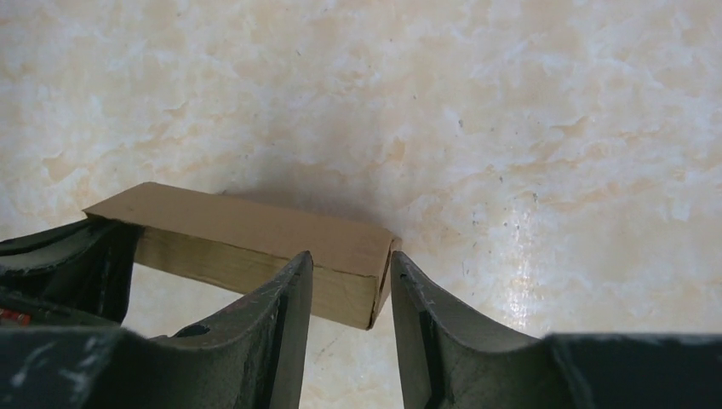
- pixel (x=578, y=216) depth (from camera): 290 millimeters
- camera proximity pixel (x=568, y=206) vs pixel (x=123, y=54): pixel (x=568, y=206)
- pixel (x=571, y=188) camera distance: 291 millimeters
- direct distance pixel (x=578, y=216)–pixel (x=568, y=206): 11 millimeters
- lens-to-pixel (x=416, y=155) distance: 313 millimeters
